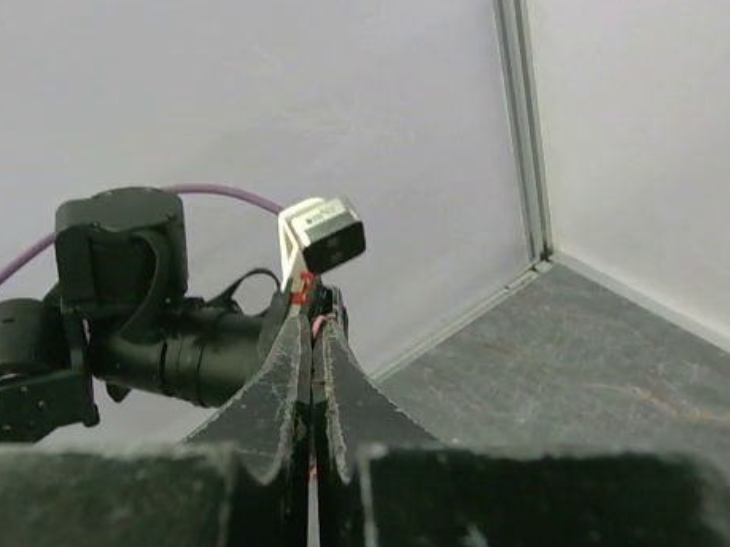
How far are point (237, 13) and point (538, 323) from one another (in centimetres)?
57.6

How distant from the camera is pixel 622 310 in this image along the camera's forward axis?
2.897 feet

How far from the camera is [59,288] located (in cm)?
32.8

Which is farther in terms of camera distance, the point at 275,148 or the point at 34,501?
the point at 275,148

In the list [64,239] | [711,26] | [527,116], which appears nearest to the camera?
[64,239]

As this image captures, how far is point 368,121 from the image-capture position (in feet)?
2.591

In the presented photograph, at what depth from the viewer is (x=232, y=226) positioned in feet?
2.462

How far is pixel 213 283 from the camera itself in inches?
30.35

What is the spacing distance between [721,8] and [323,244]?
499 millimetres

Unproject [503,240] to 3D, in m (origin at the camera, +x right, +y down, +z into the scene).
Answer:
(0.221, -0.053, 1.021)

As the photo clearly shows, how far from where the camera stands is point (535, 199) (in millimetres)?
986

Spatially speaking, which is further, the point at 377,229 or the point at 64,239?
the point at 377,229

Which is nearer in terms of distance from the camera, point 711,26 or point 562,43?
point 711,26

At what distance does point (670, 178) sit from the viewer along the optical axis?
767 millimetres

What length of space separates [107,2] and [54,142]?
0.147 m

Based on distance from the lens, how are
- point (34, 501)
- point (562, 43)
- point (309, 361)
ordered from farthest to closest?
point (562, 43)
point (309, 361)
point (34, 501)

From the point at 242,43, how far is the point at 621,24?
42.6 cm

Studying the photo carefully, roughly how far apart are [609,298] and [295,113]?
51.6 centimetres

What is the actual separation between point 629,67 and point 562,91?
116 millimetres

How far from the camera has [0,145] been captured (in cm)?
57.6

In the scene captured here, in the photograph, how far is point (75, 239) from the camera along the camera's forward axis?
315 millimetres

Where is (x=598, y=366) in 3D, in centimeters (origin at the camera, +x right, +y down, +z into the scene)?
(29.8, 11.9, 82.1)

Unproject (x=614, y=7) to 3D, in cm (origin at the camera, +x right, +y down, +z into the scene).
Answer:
(27.9, -29.9, 70.7)
